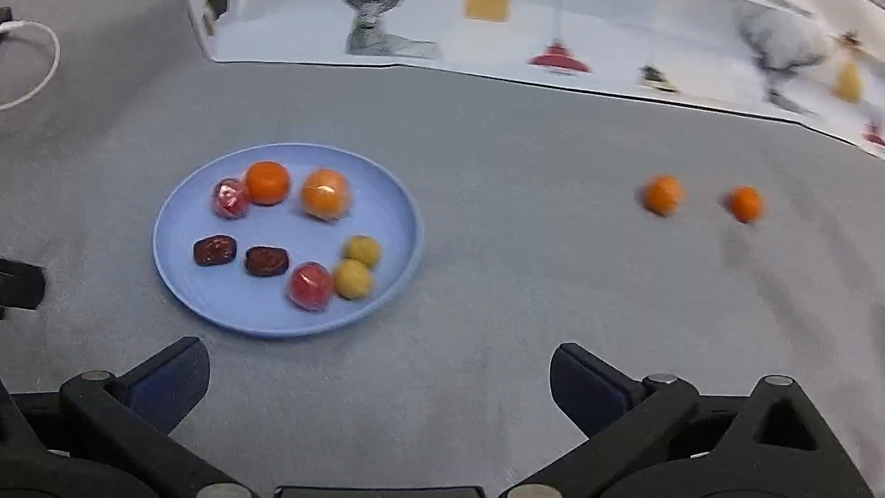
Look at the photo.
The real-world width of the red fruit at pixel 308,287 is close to 3.0 cm.
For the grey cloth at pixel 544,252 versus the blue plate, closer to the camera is the blue plate.
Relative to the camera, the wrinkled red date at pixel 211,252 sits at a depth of 36.8 cm.
